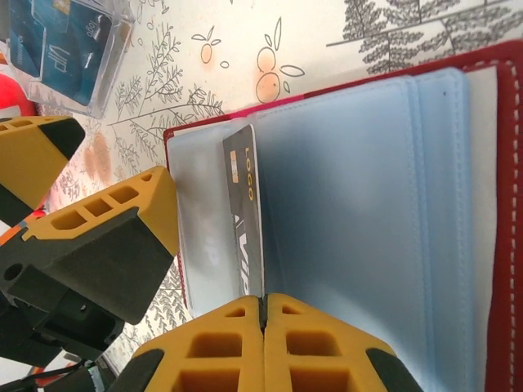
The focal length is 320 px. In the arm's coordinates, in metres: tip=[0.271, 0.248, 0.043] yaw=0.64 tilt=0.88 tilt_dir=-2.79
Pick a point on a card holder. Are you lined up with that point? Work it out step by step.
Card holder: pixel (510, 204)
Where the gripper would land if lowered vertically: (318, 285)
Error right in the image ≈ 0.047 m
Error up in the image ≈ 0.037 m
Image right, in the arm's axes = (cos(yaw), sin(yaw)) = (cos(0.64), sin(0.64)) = (0.802, 0.597)
Image up, in the arm's axes = (-sin(yaw), cos(yaw)) = (-0.597, 0.802)
Move = error right * image right + error up * image up = 0.047 * (0.802, 0.597) + 0.037 * (-0.597, 0.802) = (0.016, 0.058) m
Target = tip + move = (0.271, 0.248) + (0.016, 0.058) = (0.287, 0.306) m
Distance to move = sqrt(0.016^2 + 0.058^2) = 0.060 m
Lined up (within 0.02 m)? 0.060 >= 0.02, so no
